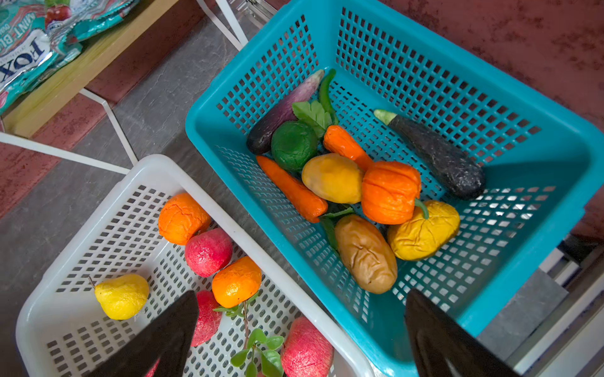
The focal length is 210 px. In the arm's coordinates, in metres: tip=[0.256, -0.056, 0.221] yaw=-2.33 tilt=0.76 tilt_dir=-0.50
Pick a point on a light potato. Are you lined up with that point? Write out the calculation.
Light potato: at (366, 254)
Going straight down, the gripper lands at: (326, 269)
Error right in the picture ~ 0.041 m
Error up in the picture ~ 0.011 m
Picture right, in the arm's axes = (cos(yaw), sin(yaw)) = (cos(-2.33), sin(-2.33)) = (-0.688, -0.725)
Picture up, in the arm's axes = (-sin(yaw), cos(yaw)) = (0.725, -0.688)
Move = error right * picture right + error up * picture up = 0.041 * (-0.688, -0.725) + 0.011 * (0.725, -0.688) = (-0.020, -0.037) m
Goal = tip + move = (0.256, -0.056) + (-0.020, -0.037) = (0.236, -0.093) m
Length of the move = sqrt((-0.020)**2 + (-0.037)**2) = 0.042 m
Lined up (within 0.02 m)? 0.042 >= 0.02, so no
